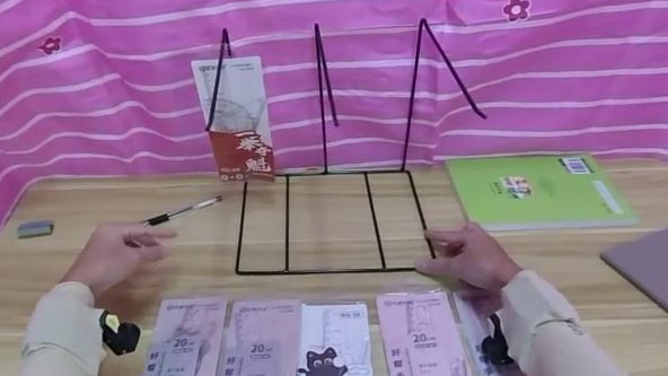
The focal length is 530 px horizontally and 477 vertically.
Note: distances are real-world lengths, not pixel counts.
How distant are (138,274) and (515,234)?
19.44 inches

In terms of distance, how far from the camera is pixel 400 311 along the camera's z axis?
2.060 feet

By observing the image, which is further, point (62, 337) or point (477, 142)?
point (477, 142)

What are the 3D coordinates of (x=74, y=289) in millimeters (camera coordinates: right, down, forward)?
(-242, 105, 473)

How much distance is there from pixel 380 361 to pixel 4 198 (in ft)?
1.93

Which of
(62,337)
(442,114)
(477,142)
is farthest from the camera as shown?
(477,142)

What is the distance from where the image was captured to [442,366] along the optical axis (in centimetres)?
57.2

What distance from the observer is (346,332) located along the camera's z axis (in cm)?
60.2

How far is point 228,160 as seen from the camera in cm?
70.4

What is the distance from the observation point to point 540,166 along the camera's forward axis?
0.82 metres

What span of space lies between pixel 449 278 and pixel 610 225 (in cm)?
24.5

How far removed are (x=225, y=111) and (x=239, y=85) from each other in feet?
0.15

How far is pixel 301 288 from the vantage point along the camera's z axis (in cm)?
65.1

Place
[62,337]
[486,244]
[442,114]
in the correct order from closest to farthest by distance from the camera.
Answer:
[62,337] → [486,244] → [442,114]

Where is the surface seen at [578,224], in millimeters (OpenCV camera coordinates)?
(320, 51, 736)

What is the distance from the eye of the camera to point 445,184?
31.70 inches

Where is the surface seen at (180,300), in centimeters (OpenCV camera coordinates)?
(-18.7, 15.1, 63.0)

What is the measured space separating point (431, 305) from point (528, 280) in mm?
144

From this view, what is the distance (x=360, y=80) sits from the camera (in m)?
0.71

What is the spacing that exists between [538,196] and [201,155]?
0.49m

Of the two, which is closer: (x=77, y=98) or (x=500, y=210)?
(x=77, y=98)

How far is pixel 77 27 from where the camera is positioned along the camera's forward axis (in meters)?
0.64
